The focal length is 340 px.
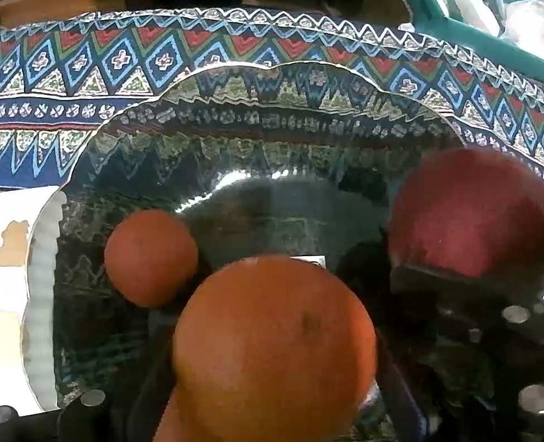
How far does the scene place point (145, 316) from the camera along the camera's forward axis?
0.565ft

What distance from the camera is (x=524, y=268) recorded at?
0.086m

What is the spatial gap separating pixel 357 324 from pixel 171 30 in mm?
236

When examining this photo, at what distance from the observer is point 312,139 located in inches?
7.64

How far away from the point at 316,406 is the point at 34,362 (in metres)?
0.160

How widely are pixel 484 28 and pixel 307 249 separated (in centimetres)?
44.7

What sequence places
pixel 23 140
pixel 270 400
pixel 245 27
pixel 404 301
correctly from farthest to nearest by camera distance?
pixel 245 27, pixel 23 140, pixel 404 301, pixel 270 400

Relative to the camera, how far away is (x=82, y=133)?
0.203 meters

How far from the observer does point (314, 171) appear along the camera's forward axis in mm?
201

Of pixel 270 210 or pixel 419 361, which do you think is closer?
pixel 419 361

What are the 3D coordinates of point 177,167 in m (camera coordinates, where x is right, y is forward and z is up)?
(-0.055, 0.194, 0.031)

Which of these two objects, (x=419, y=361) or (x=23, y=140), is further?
(x=23, y=140)

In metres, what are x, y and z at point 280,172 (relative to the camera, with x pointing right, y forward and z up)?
(0.005, 0.202, 0.029)

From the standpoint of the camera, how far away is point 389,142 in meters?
0.177

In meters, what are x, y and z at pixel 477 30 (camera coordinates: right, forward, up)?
(0.251, 0.318, 0.239)

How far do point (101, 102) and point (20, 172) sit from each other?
0.076 meters

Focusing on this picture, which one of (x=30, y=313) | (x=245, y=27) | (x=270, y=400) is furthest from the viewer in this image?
(x=245, y=27)

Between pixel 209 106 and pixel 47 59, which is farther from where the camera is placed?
pixel 47 59

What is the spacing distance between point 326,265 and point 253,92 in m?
0.103

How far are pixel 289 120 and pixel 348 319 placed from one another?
0.131 meters

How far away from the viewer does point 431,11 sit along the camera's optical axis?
0.332 m

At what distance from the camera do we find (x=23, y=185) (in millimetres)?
188

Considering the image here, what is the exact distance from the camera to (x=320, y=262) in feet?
0.608
